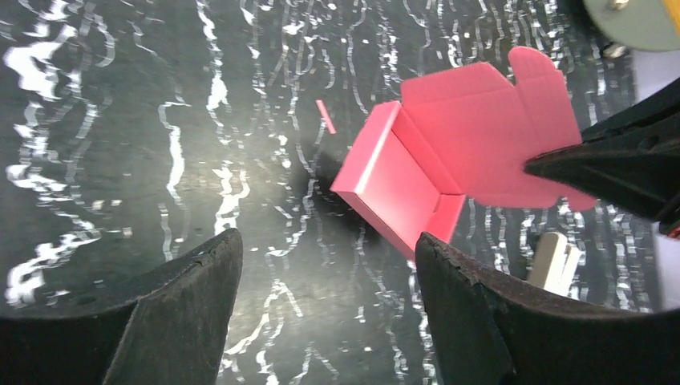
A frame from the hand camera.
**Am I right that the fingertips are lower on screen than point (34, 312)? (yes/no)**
no

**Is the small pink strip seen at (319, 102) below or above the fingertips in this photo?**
above

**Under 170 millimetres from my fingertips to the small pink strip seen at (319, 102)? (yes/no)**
no

